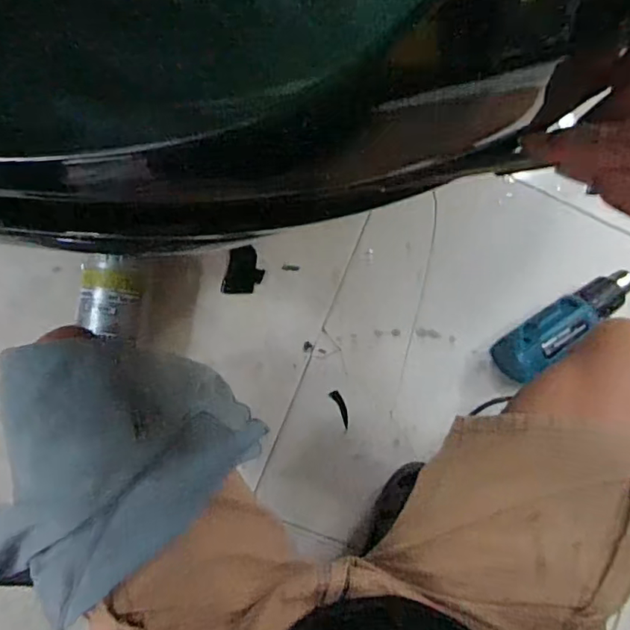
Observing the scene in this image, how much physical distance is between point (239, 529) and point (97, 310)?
0.337 metres

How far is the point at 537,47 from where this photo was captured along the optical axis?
0.218 meters

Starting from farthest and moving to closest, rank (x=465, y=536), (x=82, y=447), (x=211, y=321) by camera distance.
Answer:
(x=211, y=321)
(x=465, y=536)
(x=82, y=447)

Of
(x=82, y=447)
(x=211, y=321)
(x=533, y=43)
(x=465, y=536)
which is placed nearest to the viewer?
(x=533, y=43)

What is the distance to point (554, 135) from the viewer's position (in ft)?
0.769

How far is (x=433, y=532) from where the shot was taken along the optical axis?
20.73 inches

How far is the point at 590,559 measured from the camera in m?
0.451

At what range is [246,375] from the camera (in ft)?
2.537

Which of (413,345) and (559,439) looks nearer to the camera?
(559,439)

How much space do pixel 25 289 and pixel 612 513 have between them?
0.724 meters

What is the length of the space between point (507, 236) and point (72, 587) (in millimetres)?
718

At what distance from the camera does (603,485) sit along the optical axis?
0.461m

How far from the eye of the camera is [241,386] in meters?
0.772

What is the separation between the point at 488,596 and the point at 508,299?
18.62 inches

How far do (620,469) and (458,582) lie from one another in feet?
0.570

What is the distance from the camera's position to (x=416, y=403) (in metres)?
0.811

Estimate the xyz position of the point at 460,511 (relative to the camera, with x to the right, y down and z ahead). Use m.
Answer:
(0.140, 0.189, 0.521)

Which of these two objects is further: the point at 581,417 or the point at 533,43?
the point at 581,417

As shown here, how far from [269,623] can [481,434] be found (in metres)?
0.258

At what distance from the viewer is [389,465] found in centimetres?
79.3

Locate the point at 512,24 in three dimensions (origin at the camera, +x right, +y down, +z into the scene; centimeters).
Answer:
(7.9, -11.7, 21.8)

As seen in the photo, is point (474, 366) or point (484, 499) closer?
point (484, 499)

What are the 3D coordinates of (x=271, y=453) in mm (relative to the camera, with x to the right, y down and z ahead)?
(-62, 196, 769)
